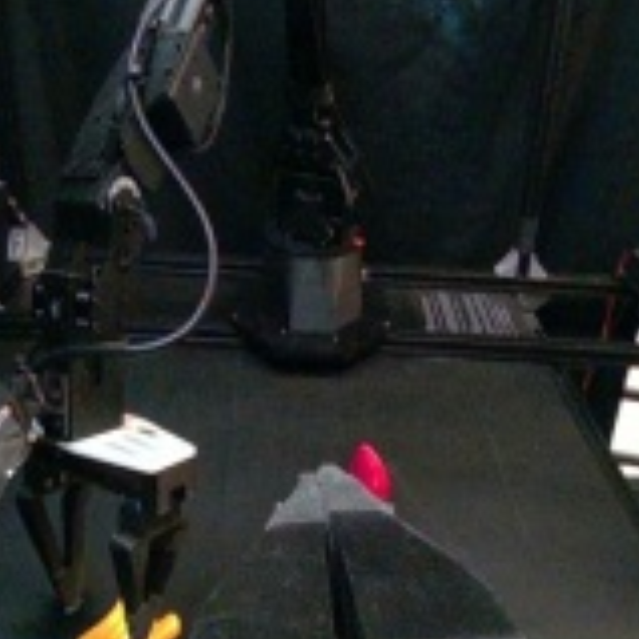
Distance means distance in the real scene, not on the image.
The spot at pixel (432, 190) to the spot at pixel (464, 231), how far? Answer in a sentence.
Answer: The segment joining the spot at pixel (432, 190) and the spot at pixel (464, 231) has a length of 75 mm.
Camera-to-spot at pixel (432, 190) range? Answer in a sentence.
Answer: Measured from the camera, the spot at pixel (432, 190) is 1044 mm away.
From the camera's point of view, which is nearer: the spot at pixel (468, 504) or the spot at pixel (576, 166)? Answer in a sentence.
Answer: Comparing the spot at pixel (468, 504) with the spot at pixel (576, 166), the nearer to the camera is the spot at pixel (468, 504).
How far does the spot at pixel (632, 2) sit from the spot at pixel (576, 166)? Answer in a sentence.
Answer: The actual distance between the spot at pixel (576, 166) and the spot at pixel (632, 2) is close to 194 mm.
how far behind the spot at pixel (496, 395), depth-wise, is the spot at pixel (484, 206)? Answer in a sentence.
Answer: In this image, the spot at pixel (484, 206) is behind the spot at pixel (496, 395) by roughly 297 mm.
